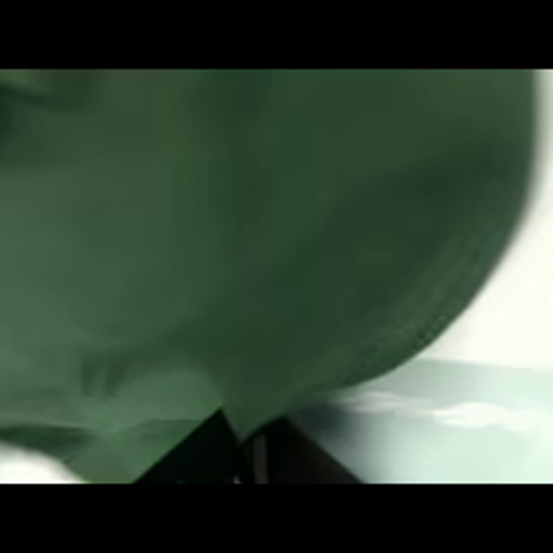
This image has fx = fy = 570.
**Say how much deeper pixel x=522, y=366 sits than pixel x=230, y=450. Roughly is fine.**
3 cm

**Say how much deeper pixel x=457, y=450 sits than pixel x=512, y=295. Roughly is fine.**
3 cm

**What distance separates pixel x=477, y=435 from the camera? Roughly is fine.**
21 cm

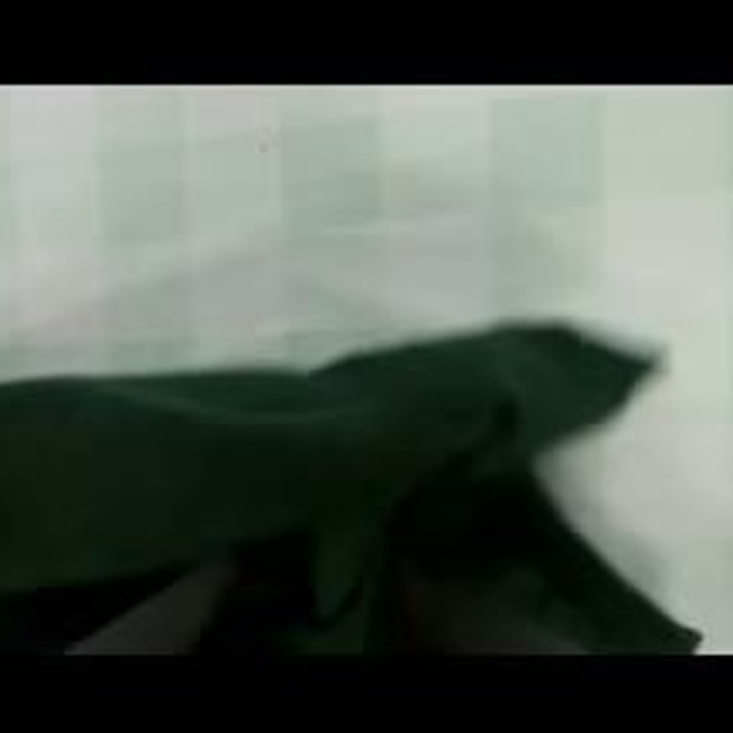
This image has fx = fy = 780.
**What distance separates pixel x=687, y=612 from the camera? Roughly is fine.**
28 cm

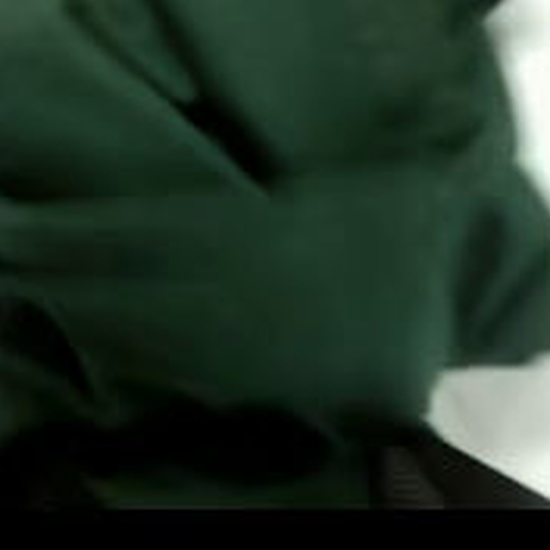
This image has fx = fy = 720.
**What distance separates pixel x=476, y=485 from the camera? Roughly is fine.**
14 cm

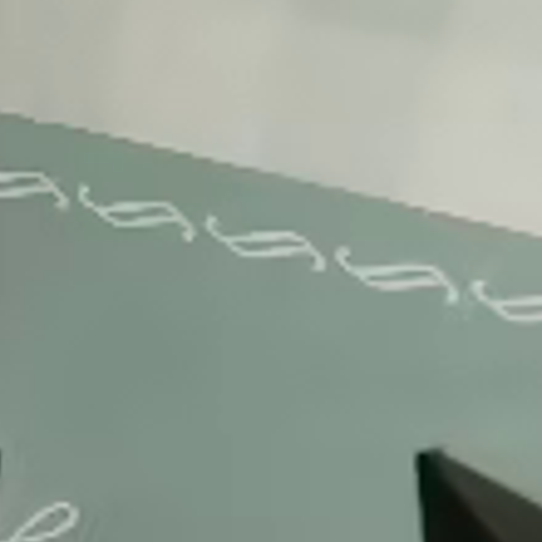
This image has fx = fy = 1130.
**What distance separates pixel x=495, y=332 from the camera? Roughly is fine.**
30 cm

